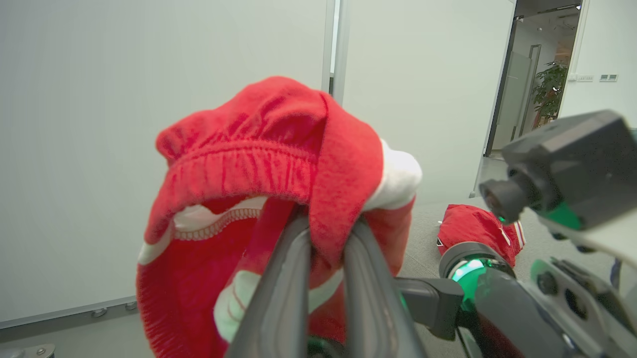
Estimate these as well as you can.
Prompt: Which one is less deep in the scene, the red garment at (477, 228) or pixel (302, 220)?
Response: pixel (302, 220)

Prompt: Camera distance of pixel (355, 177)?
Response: 0.077 meters

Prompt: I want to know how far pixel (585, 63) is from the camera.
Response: 2.693 meters

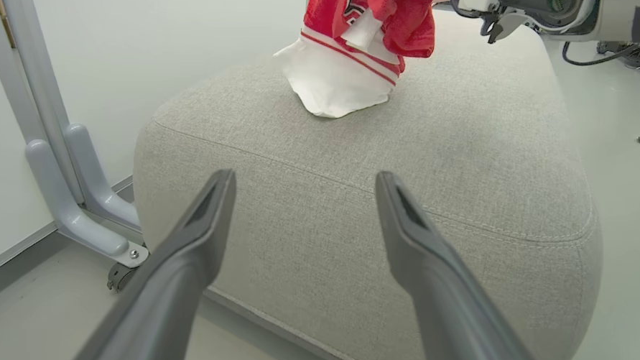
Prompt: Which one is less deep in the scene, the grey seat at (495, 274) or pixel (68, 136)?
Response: the grey seat at (495, 274)

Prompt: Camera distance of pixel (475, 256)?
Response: 0.314 meters

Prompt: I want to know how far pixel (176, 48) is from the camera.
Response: 0.768 meters

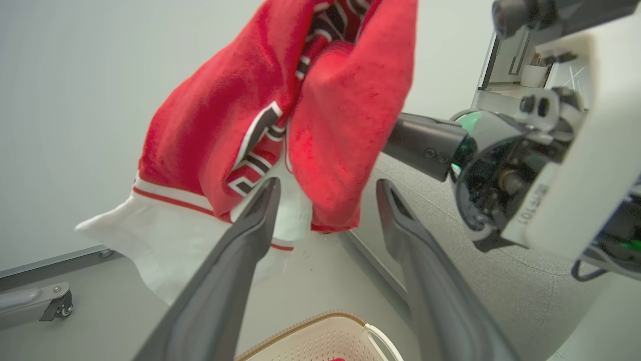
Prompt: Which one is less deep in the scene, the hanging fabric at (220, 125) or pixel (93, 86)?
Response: the hanging fabric at (220, 125)

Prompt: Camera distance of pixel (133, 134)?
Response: 0.612 meters

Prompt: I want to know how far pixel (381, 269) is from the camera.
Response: 0.635 meters

